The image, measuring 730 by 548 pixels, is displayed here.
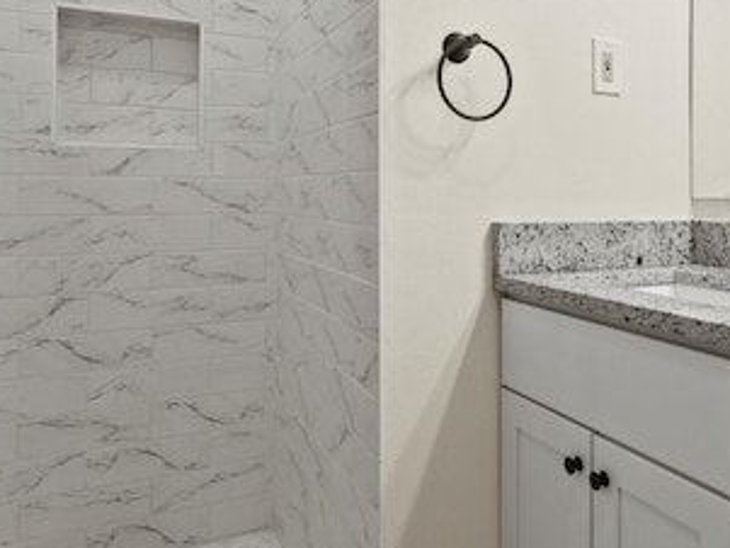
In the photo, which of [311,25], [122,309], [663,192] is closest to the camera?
[663,192]

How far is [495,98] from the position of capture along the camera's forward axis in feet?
4.56

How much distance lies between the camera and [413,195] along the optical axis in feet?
4.48

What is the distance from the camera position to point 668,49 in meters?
1.52

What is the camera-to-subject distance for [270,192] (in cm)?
244

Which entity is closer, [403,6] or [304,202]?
[403,6]

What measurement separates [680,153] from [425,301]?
0.74 m

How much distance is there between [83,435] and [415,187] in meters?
1.50

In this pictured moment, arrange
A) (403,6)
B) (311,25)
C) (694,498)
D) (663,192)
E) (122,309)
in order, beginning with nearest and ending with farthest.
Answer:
(694,498)
(403,6)
(663,192)
(311,25)
(122,309)

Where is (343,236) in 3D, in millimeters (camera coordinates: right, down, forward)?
(-41, -93, 1612)

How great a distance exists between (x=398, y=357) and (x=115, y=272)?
1258mm

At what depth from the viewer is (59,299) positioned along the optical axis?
2288mm

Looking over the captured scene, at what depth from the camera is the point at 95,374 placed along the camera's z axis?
234 cm

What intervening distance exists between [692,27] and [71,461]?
7.12 feet

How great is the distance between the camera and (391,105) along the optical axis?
134 cm

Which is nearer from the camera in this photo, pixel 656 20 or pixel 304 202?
pixel 656 20

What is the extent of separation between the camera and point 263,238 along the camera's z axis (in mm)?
2448

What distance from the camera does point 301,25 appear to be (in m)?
1.96

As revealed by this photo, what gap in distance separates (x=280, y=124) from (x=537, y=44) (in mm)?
1103

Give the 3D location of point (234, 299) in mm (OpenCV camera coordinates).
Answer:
(-417, 70, 2442)

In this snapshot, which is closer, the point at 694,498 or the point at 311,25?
the point at 694,498

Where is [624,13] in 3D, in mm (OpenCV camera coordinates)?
(601, -604, 1473)

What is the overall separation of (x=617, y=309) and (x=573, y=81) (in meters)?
0.62
